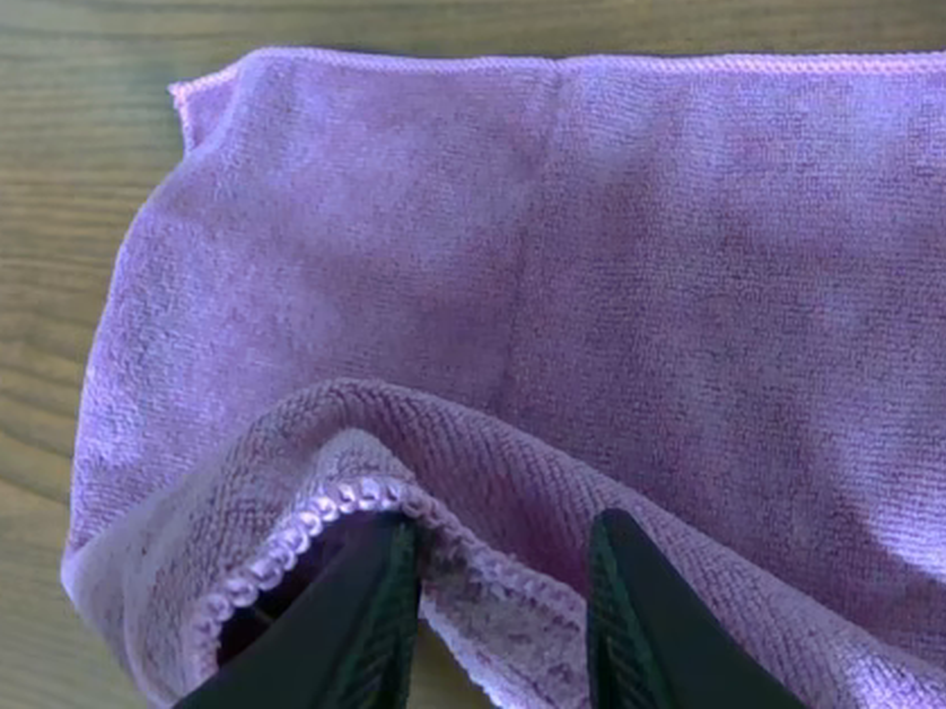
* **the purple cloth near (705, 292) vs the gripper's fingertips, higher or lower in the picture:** Higher
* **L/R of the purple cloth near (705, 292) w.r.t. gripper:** Right
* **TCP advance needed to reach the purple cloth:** 4.3 inches
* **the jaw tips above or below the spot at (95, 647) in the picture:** Above
